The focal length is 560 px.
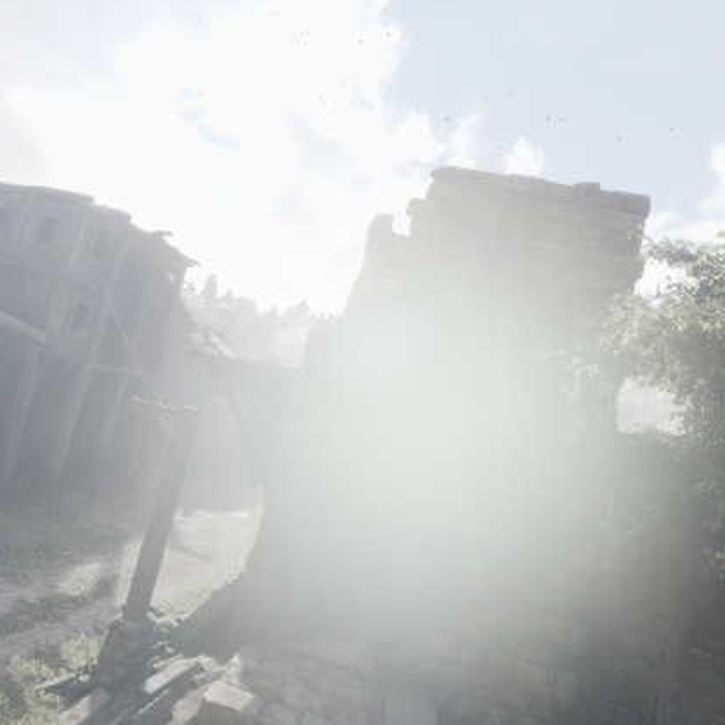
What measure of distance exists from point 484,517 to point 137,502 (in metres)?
18.0

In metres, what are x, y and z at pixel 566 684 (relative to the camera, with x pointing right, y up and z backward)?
(3.43, -5.33, -10.20)

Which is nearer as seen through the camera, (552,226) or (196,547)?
(552,226)

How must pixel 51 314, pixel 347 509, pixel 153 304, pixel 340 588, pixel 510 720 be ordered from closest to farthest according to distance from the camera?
pixel 510 720, pixel 347 509, pixel 340 588, pixel 51 314, pixel 153 304

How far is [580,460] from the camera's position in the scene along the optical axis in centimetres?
1046

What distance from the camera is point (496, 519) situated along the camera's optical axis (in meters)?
10.6

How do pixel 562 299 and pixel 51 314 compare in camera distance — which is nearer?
pixel 562 299

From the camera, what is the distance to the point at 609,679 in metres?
11.2

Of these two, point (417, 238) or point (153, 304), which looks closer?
point (417, 238)

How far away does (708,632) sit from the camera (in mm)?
13943

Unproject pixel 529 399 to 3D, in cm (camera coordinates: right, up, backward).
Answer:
(314, -64, -1065)

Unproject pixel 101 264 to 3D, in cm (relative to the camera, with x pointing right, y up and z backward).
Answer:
(-981, 375, -2036)

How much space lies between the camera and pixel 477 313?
10.9 m

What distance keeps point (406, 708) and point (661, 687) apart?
485 cm

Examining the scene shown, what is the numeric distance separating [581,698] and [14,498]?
1816 cm

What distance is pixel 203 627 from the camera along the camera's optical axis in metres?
11.3

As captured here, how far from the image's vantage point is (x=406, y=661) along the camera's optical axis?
10605 mm

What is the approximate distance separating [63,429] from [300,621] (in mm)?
13624

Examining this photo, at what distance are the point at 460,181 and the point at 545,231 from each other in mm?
1989

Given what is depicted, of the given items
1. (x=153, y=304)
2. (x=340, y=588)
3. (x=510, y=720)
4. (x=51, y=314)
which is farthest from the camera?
(x=153, y=304)

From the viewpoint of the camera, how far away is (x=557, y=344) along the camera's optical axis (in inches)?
420

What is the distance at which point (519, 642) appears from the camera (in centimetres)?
1038

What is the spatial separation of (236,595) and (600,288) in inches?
361
